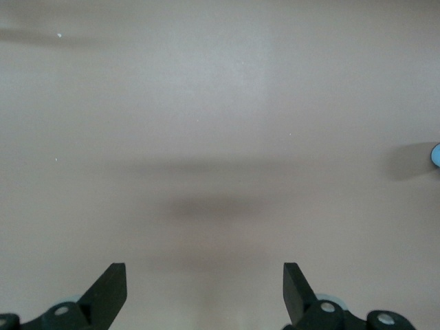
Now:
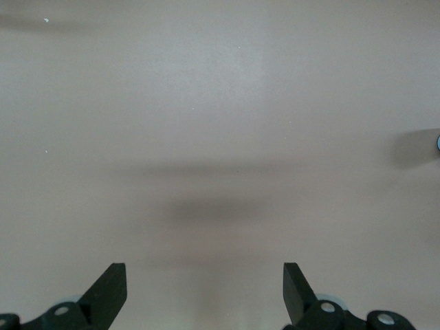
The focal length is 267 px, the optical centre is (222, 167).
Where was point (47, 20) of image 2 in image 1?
[60, 35]
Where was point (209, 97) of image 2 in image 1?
[213, 109]
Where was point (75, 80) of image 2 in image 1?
[85, 92]
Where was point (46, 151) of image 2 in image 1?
[56, 159]
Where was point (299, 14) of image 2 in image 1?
[300, 33]
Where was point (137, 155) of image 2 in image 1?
[143, 163]
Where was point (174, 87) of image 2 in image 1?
[180, 100]
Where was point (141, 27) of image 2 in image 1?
[150, 43]
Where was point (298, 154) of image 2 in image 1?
[297, 165]
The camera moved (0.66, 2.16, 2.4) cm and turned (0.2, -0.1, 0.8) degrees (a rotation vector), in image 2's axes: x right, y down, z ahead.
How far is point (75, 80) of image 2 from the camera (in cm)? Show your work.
Match in image 1: (85, 92)
Lens distortion: small
Without the rotation = (85, 92) rotated by (-0.2, 0.1, -0.8) degrees = (85, 95)
Shift in y = 95 - 80 = 15 px
Pixels from centre = 95 - 167 = -72 px
Depth = (focal length * move down - pixels from centre * move ahead) / shift = (267 * 2.16 - (-72) * 2.4) / 15 = (576.72 - (-172.8)) / 15 = 749.52 / 15 = 50.0 cm
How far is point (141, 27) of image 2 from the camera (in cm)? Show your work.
Match in image 1: (150, 43)
Lens distortion: small
Without the rotation = (150, 43) rotated by (-0.2, 0.1, -0.8) degrees = (149, 45)
Shift in y = 45 - 27 = 18 px
Pixels from centre = 45 - 167 = -122 px
Depth = (focal length * move down - pixels from centre * move ahead) / shift = (267 * 2.16 - (-122) * 2.4) / 18 = (576.72 - (-292.8)) / 18 = 869.52 / 18 = 48.3 cm
